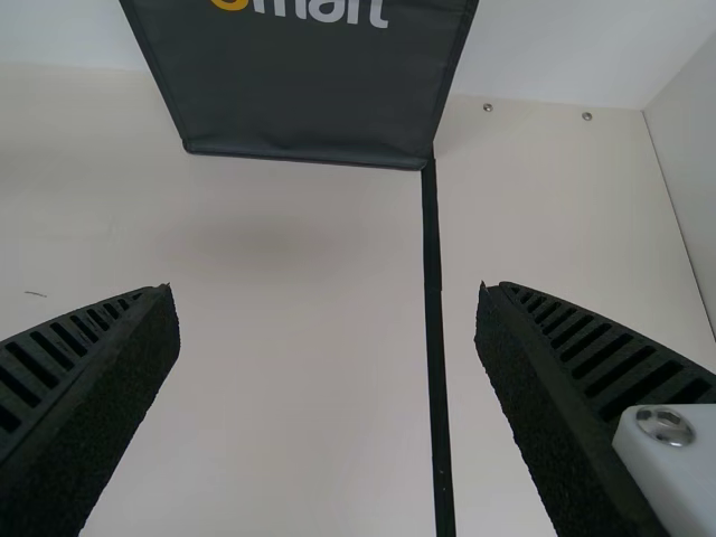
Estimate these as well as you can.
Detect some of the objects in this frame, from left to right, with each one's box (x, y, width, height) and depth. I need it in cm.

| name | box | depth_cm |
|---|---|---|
| black fabric storage bin | [121, 0, 357, 169] | 43.0 |
| black tape strip | [422, 154, 33, 383] | 42.9 |

